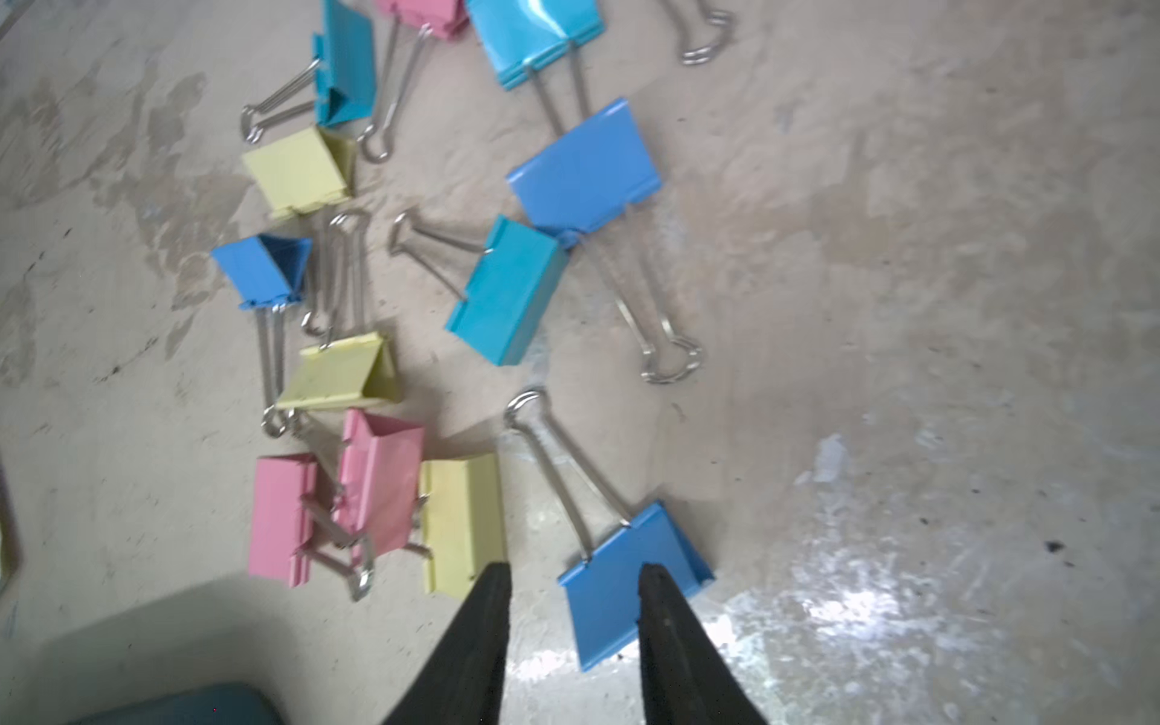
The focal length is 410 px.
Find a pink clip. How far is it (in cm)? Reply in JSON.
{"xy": [384, 441], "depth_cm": 15.6}
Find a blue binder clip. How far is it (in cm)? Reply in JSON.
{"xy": [598, 582], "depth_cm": 15.6}
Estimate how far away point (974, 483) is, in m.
0.132
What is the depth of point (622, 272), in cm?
17.3
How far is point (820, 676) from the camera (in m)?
0.141
